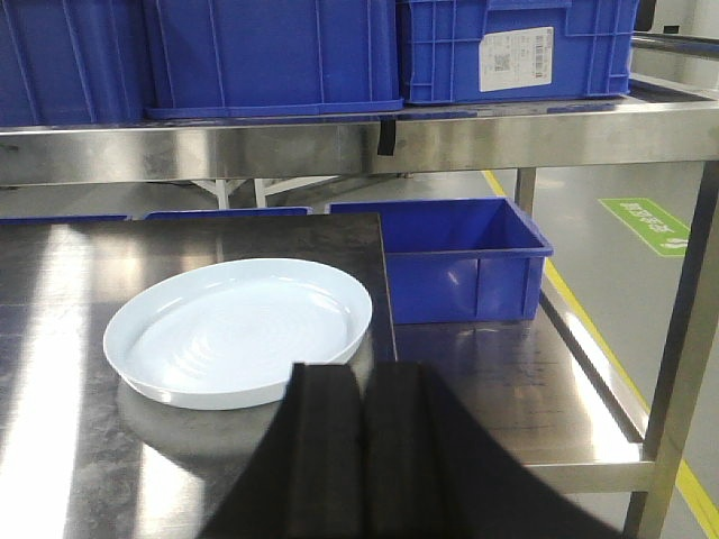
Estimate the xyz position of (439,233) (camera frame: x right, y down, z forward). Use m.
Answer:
(0.207, -0.047, 1.425)

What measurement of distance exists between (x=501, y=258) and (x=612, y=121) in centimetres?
53.1

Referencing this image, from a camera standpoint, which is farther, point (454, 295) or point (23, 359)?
point (454, 295)

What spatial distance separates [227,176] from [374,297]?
25.8 cm

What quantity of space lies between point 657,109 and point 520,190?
732 mm

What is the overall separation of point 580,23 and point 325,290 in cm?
54.3

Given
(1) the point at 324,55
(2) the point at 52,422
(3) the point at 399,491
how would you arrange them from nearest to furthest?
(3) the point at 399,491
(2) the point at 52,422
(1) the point at 324,55

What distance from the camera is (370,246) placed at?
54.0cm

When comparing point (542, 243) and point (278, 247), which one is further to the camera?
point (542, 243)

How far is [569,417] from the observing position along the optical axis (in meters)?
0.89

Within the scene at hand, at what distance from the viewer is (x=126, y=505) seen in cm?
26.8

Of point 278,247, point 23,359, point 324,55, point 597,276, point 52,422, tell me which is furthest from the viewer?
point 597,276

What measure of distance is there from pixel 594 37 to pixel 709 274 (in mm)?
338

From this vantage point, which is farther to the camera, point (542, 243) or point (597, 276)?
point (597, 276)

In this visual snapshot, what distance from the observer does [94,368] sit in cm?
37.1

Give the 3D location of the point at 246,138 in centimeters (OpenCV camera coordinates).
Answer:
(-12.0, -12.1, 59.6)

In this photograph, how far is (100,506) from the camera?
0.879ft

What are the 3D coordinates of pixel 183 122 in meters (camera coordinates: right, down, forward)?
(-0.205, -0.150, 0.653)

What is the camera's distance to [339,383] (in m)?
0.11

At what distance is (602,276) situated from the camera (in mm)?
1852

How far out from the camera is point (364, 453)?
8.8cm

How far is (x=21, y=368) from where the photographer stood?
376 millimetres

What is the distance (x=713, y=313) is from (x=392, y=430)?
2.414 ft
